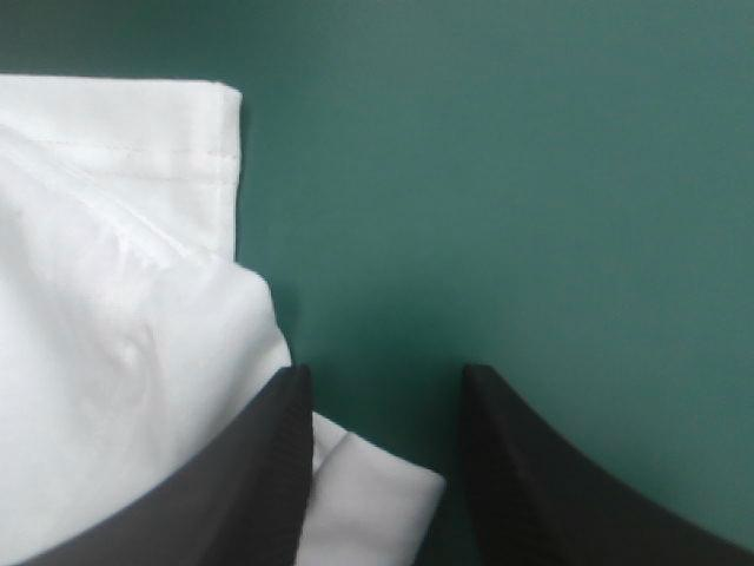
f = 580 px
Give the straight-line distance between the stitched hem near column 178, row 155 and the tool tip. I need it in millimetres.
=> 81
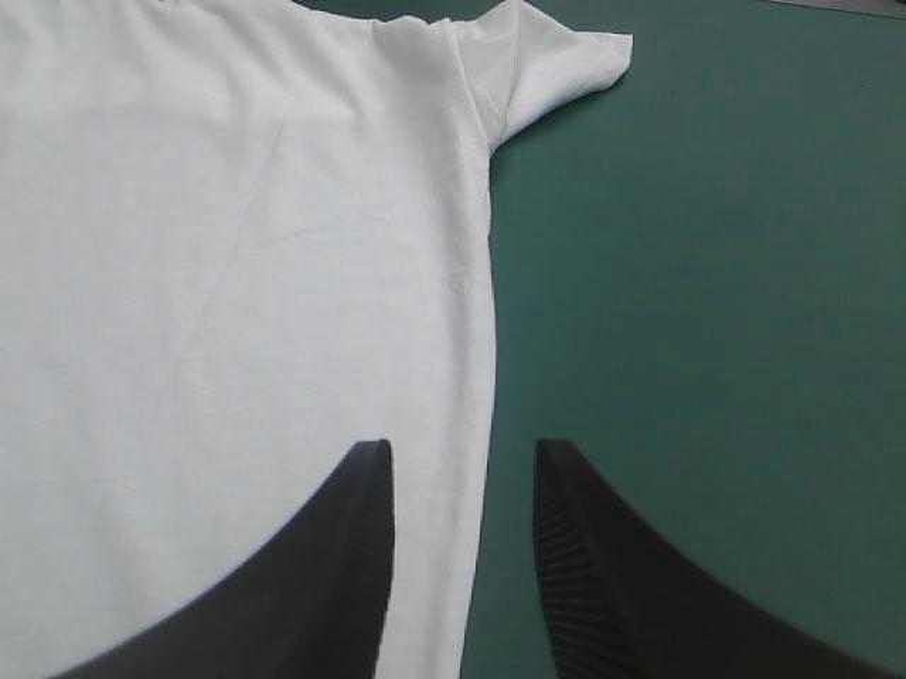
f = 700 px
Give the straight-line distance between the T-shirt near column 241, row 256 and the tool tip. I need it in millimetres.
=> 304
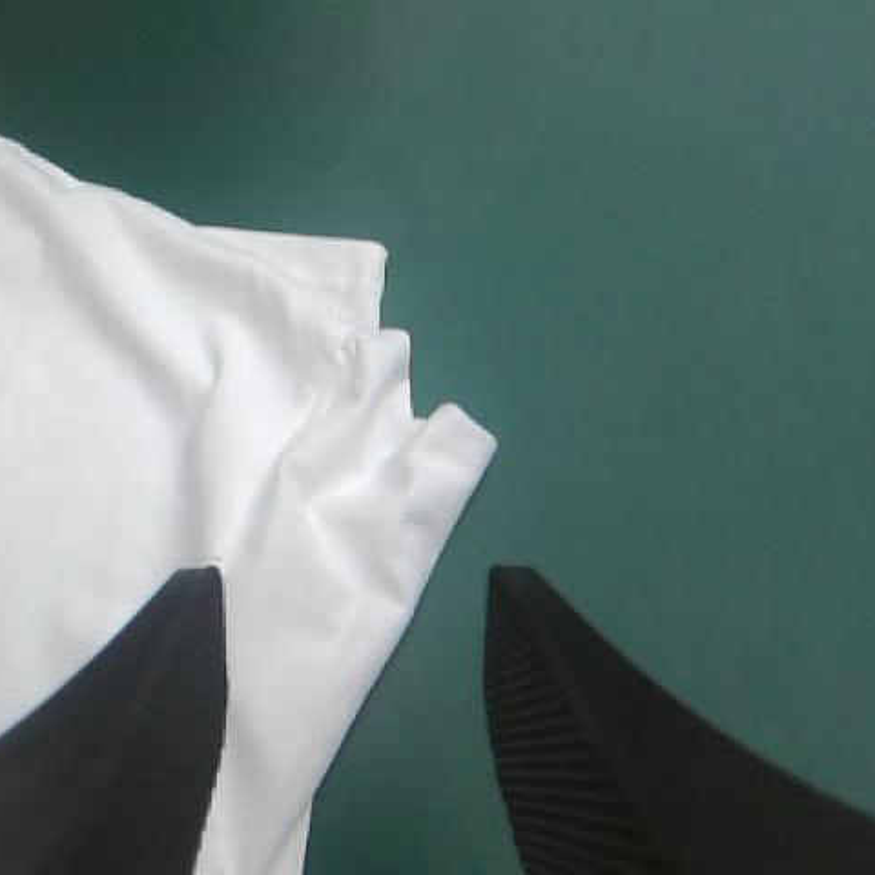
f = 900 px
Give the straight-line distance between the sleeve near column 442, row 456 and the tool tip. I need it in millimetres.
=> 213
